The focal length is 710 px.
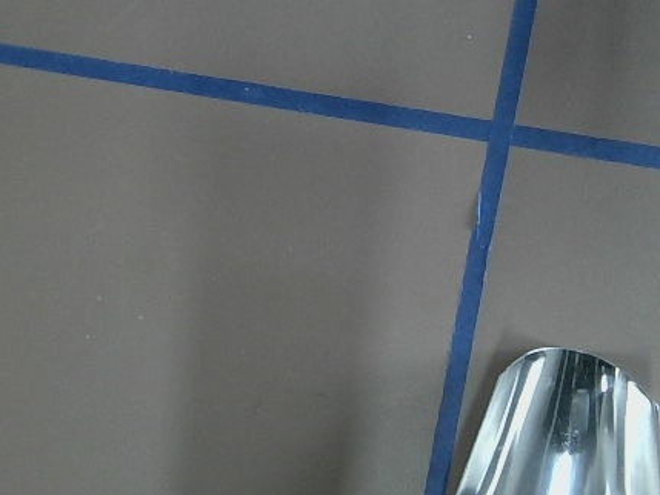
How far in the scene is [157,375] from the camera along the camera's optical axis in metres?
0.360

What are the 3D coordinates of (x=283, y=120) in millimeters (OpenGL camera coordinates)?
(-22, 61, -344)

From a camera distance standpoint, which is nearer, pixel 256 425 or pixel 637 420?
pixel 637 420

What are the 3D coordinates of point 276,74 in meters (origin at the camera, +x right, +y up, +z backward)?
(-0.026, 0.083, -0.343)

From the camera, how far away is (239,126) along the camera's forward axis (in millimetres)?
347

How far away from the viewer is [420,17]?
0.331 metres

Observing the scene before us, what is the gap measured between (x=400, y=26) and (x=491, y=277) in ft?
0.412

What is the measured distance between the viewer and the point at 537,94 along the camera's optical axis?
1.066 ft

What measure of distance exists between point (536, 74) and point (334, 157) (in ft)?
0.333

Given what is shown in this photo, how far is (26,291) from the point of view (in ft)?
1.209

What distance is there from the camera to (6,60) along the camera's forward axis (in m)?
0.364

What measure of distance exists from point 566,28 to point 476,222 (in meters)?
0.098

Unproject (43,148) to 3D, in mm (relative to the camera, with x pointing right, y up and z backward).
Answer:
(-142, 50, -363)

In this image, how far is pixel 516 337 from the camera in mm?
332

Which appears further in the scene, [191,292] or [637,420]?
[191,292]

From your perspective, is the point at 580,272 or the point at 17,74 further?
the point at 17,74

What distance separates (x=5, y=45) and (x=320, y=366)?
0.224 metres

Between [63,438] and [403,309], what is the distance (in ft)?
0.608

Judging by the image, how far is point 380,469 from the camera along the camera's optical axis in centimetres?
34.5

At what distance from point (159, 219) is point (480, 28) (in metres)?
0.180

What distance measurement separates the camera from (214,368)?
355 mm
